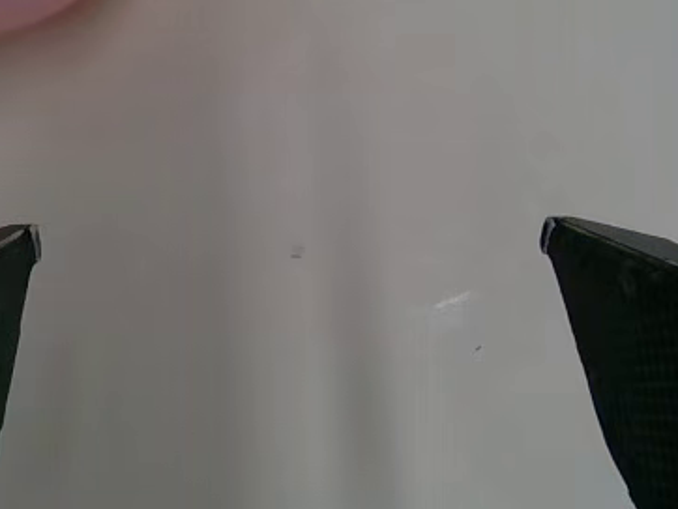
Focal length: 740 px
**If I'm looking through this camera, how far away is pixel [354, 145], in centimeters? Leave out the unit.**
24.2

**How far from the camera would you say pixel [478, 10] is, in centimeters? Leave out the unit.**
25.6

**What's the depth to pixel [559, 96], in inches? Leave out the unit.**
9.9

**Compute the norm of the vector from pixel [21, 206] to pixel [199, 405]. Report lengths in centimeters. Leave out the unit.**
8.5

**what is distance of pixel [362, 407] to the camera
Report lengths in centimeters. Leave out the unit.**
22.4

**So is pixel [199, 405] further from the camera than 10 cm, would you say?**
yes

